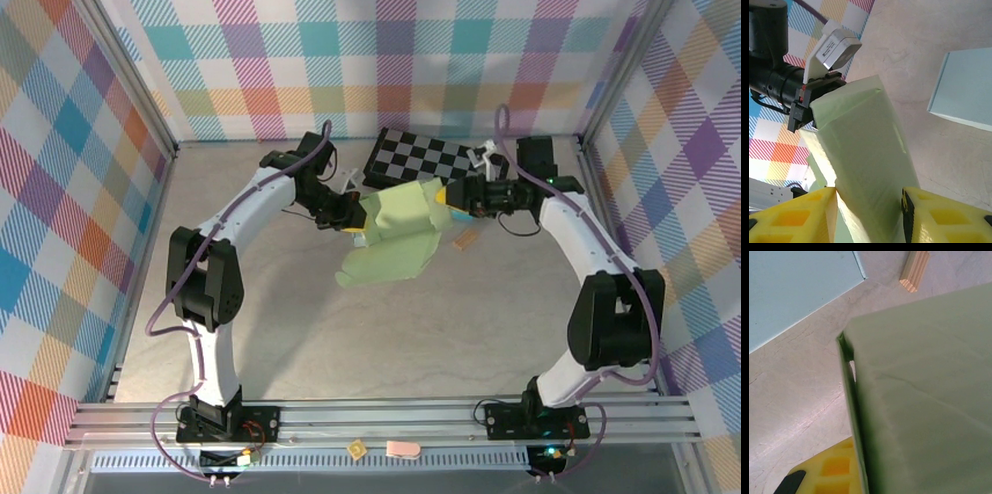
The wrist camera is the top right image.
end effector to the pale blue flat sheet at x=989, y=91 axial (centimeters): 17.6
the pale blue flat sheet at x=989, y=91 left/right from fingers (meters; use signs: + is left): -0.156
